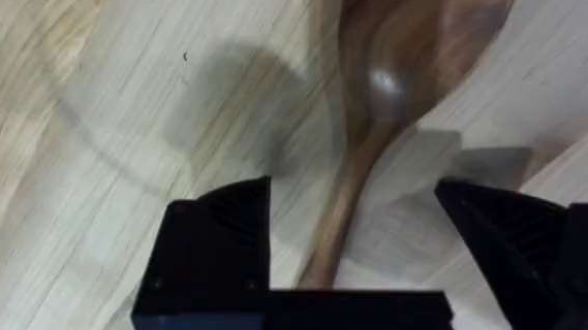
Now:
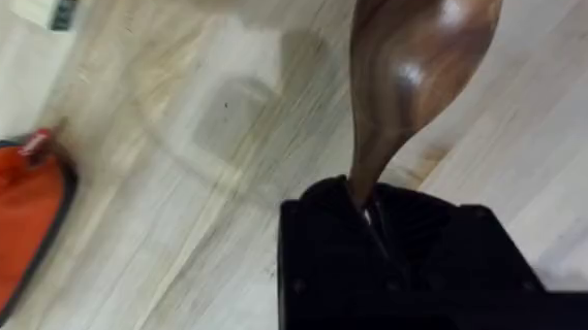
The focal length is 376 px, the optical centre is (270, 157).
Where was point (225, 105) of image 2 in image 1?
[184, 57]
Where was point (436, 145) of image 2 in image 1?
[542, 140]
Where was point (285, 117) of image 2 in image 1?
[289, 81]
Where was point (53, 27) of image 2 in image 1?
out of view
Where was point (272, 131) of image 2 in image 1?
[265, 105]
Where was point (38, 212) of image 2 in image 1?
out of view
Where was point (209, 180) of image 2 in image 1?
[162, 179]
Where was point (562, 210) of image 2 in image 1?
out of view
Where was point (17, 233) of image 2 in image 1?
out of view
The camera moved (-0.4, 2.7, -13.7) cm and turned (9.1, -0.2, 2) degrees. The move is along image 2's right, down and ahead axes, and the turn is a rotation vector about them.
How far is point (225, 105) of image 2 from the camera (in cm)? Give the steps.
Same point in image 1: (184, 57)
Lens distortion: small
Corrected for the turn = (184, 57) rotated by (-9.1, 0.2, -2) degrees = (185, 122)
Disparity in x = 185 - 225 = -40 px
Pixels from centre = 185 - 270 = -85 px
Depth = (focal length * move right - pixels from centre * move ahead) / disparity = (376 * (-0.4) - (-85) * (-13.7)) / (-40) = (-150.4 - 1164.5) / (-40) = -1314.9 / (-40) = 32.9 cm
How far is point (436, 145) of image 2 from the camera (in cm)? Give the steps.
Same point in image 1: (542, 140)
Lens distortion: small
Corrected for the turn = (542, 140) rotated by (-9.1, 0.2, -2) degrees = (545, 190)
Disparity in x = 545 - 436 = 109 px
Pixels from centre = 545 - 270 = 275 px
Depth = (focal length * move right - pixels from centre * move ahead) / disparity = (376 * (-0.4) - 275 * (-13.7)) / 109 = (-150.4 - (-3767.5)) / 109 = 3617.1 / 109 = 33.2 cm
